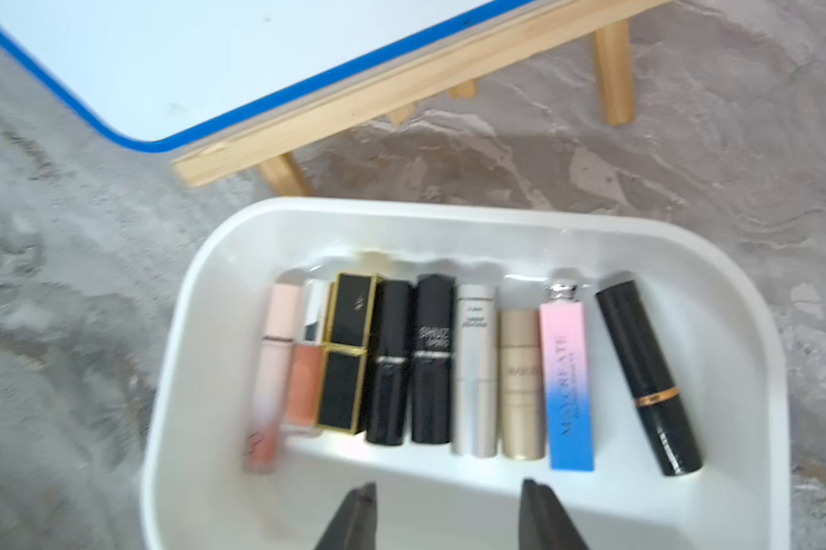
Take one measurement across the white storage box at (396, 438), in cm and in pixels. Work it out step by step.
True span: about 24.7 cm
Edges: (152, 426), (788, 459)
Span in the image = sqrt((788 - 152)^2 + (459 - 426)^2) = 637 px
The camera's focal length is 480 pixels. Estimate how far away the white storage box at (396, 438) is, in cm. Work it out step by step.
Depth = focal length * true span / span in the image = 480 * 24.7 / 637 = 18.6 cm
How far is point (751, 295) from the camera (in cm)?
16.8
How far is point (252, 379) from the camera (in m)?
0.24
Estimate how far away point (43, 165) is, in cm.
34.8
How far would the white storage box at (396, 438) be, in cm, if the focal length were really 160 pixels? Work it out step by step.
Depth = focal length * true span / span in the image = 160 * 24.7 / 637 = 6.2 cm
